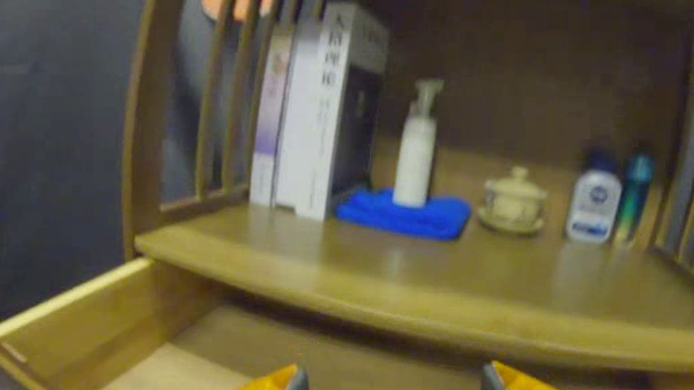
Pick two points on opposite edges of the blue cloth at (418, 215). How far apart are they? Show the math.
Actual span: about 14.5 cm
Endpoints: (338, 206), (466, 221)
Apparent span = sqrt((466 - 338)^2 + (221 - 206)^2) = 129 px
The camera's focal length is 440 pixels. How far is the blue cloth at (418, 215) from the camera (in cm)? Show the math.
Depth = focal length * actual span / apparent span = 440 * 14.5 / 129 = 49.5 cm
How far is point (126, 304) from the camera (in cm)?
28.6
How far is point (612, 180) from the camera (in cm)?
52.2
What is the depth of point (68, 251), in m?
0.92
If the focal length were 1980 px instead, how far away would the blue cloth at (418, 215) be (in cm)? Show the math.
Depth = focal length * actual span / apparent span = 1980 * 14.5 / 129 = 222.6 cm
